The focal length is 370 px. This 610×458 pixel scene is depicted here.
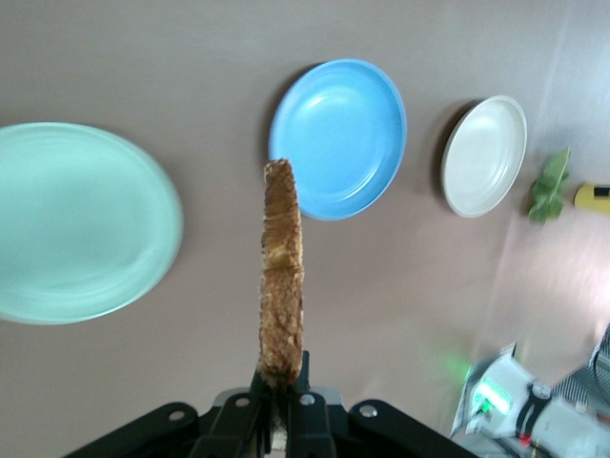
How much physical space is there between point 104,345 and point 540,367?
122.4cm

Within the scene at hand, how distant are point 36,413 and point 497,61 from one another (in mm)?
792

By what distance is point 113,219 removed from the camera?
0.38 metres

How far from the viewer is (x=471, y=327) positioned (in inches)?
32.77

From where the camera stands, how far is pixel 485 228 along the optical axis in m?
0.72

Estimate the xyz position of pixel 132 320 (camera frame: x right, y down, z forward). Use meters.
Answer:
(-0.209, 0.103, 0.436)

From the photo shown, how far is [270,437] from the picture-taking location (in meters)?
0.13

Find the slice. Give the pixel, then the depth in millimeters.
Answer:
[283, 277], 125 millimeters

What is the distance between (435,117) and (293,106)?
0.809ft

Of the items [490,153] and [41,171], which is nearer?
[41,171]

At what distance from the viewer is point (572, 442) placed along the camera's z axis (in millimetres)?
745

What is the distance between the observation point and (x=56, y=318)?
0.38 meters

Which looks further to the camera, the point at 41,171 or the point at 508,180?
the point at 508,180

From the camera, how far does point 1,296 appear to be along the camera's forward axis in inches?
13.62

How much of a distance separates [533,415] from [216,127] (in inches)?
34.99

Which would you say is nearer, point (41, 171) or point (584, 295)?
point (41, 171)

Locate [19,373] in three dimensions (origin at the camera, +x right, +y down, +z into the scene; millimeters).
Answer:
(-310, 151, 394)

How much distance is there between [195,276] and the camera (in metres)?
0.46
